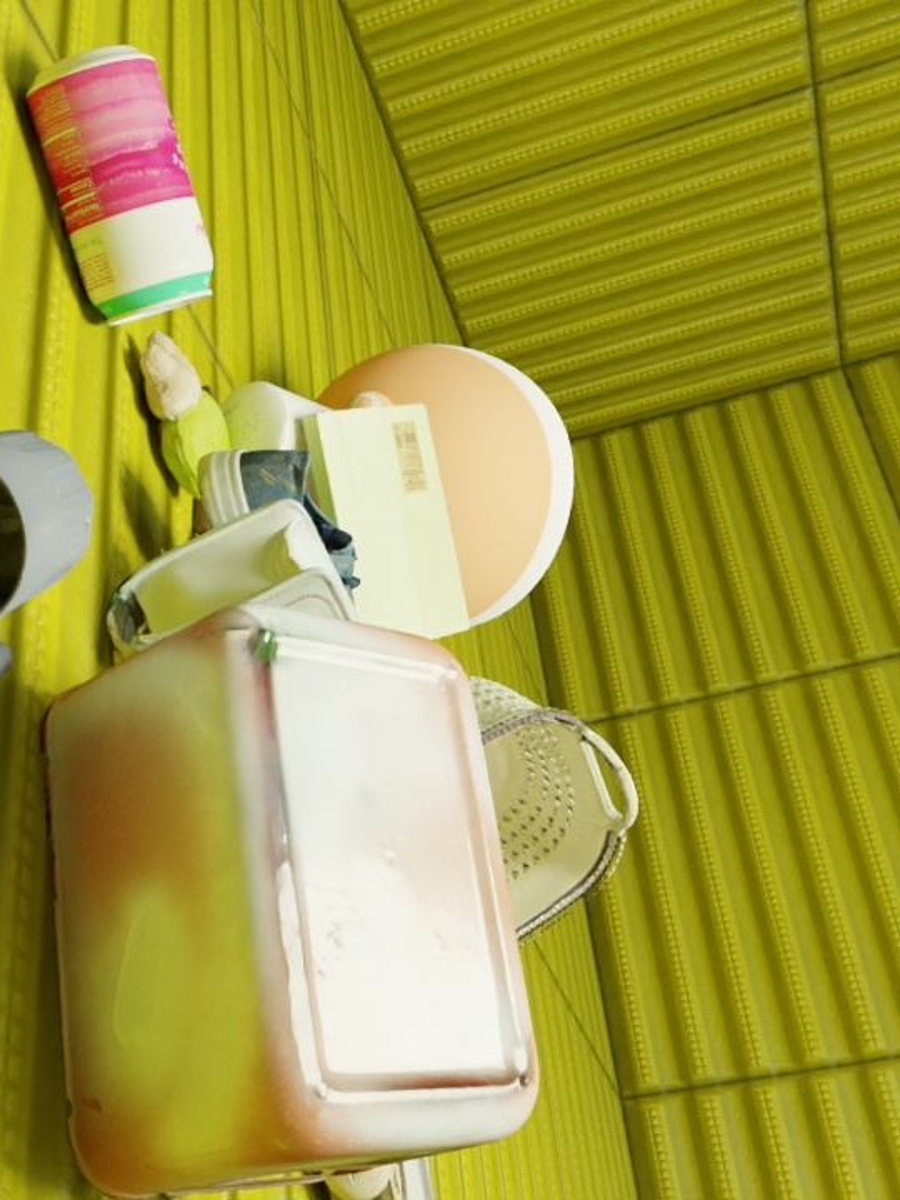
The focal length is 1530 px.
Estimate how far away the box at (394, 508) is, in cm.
116.9
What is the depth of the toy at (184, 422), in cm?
110.0
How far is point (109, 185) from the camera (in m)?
0.968
